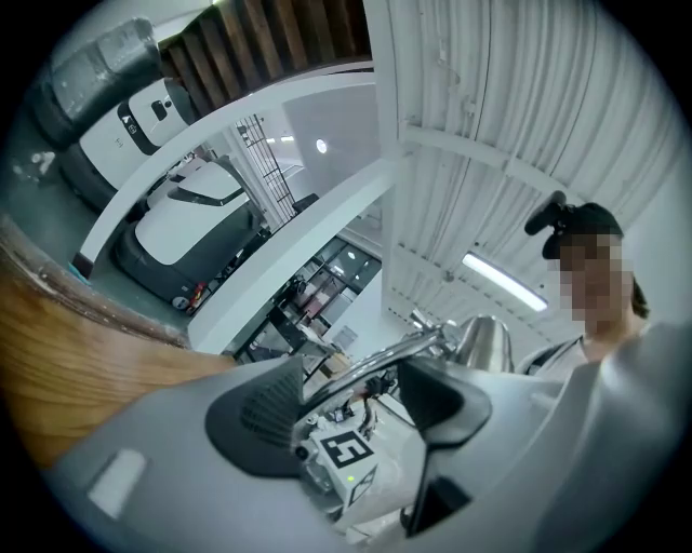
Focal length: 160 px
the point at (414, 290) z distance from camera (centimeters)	343
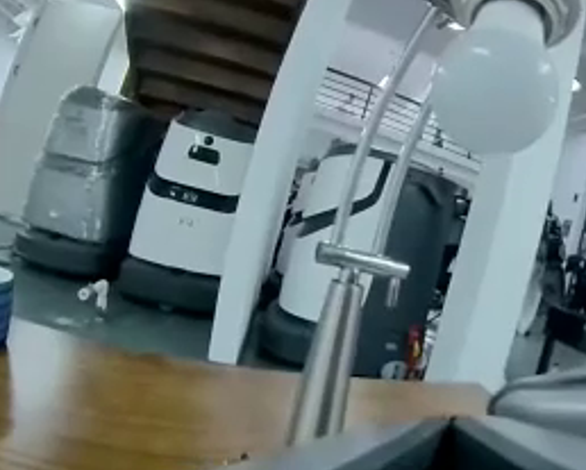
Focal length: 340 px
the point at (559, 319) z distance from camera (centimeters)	115
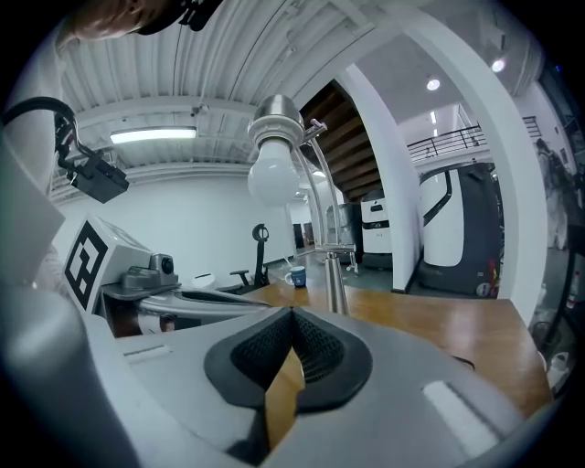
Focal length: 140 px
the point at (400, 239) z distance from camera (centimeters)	90
